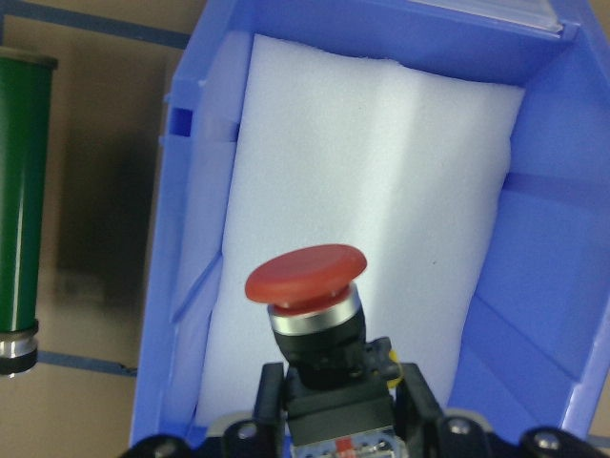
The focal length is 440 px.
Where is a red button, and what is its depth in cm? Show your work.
Location: (295, 281)
Opposite edges: (246, 293), (365, 265)
Size in the image = √((365 − 246)² + (293 − 265)²) = 122 px
Actual size ≈ 3.9 cm
Depth = focal length × actual size ÷ size in the image = 440 × 3.9 ÷ 122 = 14.1 cm
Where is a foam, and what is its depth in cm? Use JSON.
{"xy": [379, 156], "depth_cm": 29.1}
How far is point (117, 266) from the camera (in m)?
0.312
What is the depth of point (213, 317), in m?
0.311
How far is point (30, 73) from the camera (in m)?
0.230
